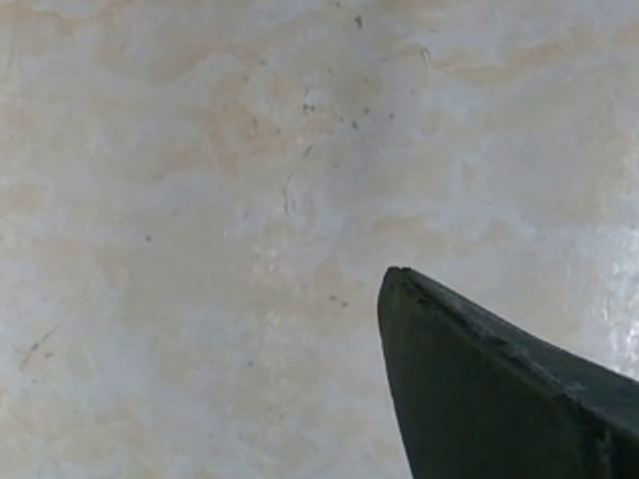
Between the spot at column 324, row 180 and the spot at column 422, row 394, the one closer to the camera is the spot at column 422, row 394.
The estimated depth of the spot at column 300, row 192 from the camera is 0.37 meters.
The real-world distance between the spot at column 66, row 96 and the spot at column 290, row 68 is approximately 0.10 meters.
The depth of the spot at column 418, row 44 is 0.36 meters.
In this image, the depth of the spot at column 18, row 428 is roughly 0.41 meters.
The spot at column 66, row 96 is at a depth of 0.38 meters.
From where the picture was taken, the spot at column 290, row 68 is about 0.37 meters away.
